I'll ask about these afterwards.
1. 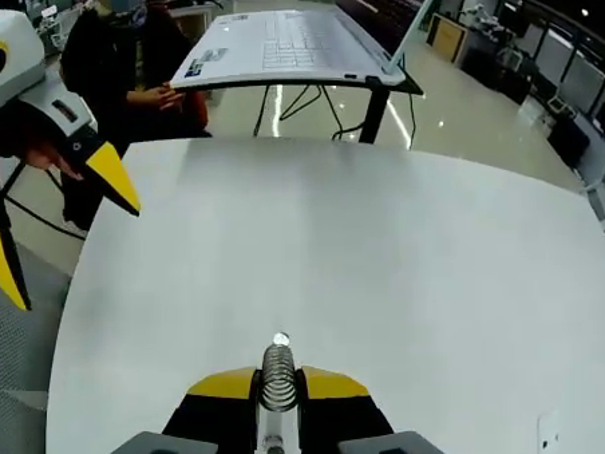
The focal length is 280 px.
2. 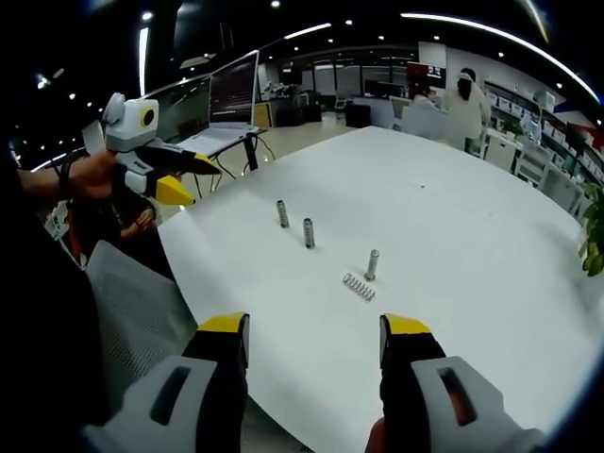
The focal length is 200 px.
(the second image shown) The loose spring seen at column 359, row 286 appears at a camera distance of 280 mm.
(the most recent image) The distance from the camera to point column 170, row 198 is 179 mm.
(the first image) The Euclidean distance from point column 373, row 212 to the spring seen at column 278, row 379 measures 277 mm.
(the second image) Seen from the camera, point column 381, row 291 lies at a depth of 270 mm.
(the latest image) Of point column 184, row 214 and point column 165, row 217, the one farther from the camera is point column 165, row 217.
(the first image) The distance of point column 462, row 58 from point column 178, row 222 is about 4942 mm.
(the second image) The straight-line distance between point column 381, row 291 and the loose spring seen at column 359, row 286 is 35 mm.
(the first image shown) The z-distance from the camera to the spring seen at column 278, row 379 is 107 mm.
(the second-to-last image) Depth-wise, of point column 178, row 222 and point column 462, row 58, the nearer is point column 178, row 222.
